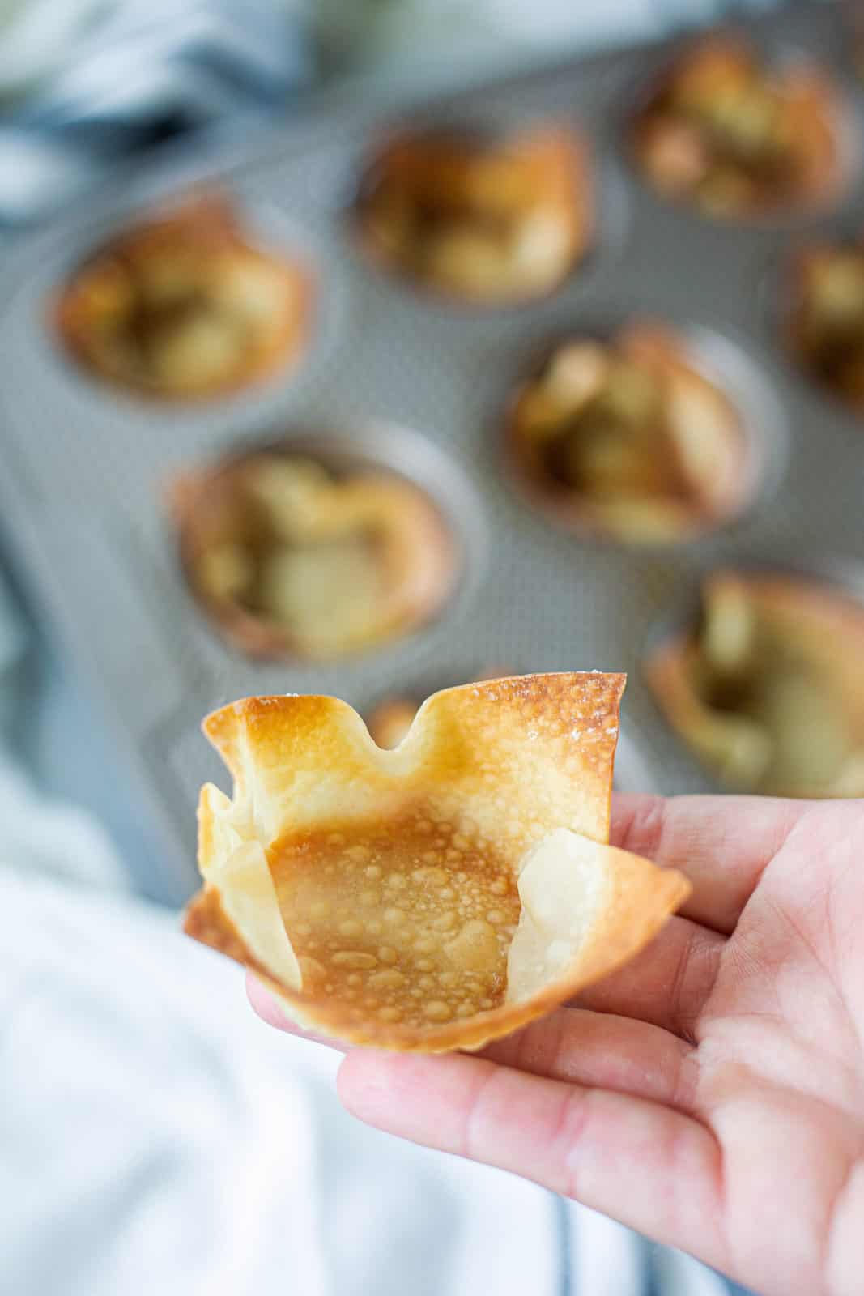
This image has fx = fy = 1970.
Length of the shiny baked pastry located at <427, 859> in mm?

67

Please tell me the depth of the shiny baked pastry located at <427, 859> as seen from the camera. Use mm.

286

